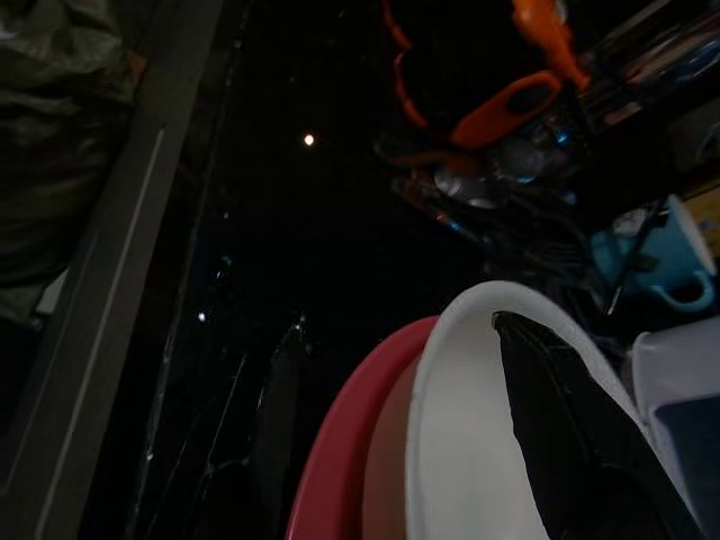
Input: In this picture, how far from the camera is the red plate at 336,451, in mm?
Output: 139 millimeters
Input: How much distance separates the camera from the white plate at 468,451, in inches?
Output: 7.2 inches
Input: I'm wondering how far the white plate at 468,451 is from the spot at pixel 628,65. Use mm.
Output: 422 millimeters
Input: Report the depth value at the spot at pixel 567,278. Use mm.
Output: 360 millimeters
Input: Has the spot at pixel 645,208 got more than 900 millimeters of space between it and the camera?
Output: nope
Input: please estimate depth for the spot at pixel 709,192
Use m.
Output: 0.457 meters
